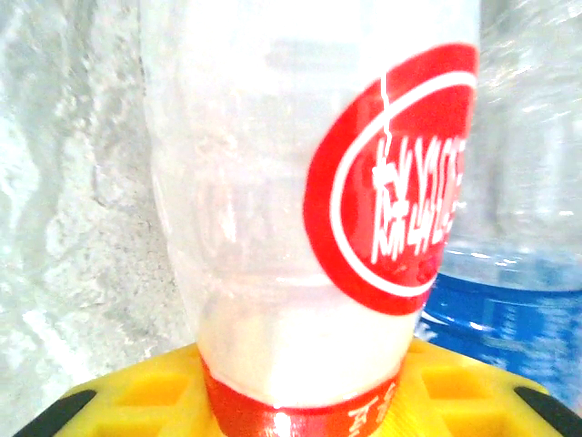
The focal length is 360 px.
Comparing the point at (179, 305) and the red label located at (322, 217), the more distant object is the point at (179, 305).
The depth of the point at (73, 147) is 11.2 centimeters.
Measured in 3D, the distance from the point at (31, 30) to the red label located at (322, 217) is 11.0 centimeters.
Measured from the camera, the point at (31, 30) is 10.3 centimeters away.
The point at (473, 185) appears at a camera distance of 16.6 centimeters.
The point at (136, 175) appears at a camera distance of 11.9 centimeters.
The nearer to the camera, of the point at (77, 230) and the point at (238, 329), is the point at (238, 329).
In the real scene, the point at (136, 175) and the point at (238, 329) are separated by 8.3 centimeters, point to point.
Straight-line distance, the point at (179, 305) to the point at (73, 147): 6.4 centimeters.
